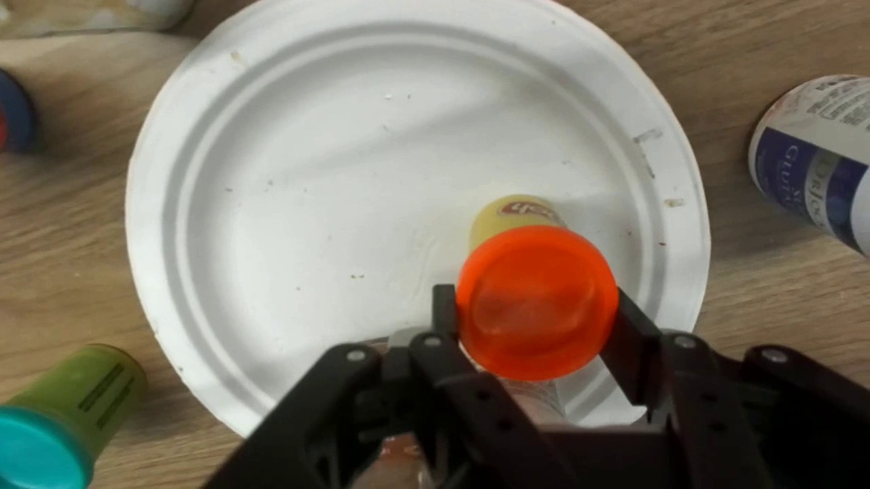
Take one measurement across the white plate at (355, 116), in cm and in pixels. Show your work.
Actual span ≈ 20.1 cm
Opposite edges: (128, 247), (675, 118)
Span in the image = √((675 − 128)² + (247 − 118)²) = 562 px
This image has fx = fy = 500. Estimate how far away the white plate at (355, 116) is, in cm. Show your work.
Depth = focal length × actual span / span in the image = 500 × 20.1 / 562 = 17.9 cm
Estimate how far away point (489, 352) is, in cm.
15.4
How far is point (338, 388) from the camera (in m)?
0.104
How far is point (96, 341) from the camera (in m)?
0.235
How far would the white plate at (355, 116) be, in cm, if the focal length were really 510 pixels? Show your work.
Depth = focal length × actual span / span in the image = 510 × 20.1 / 562 = 18.2 cm
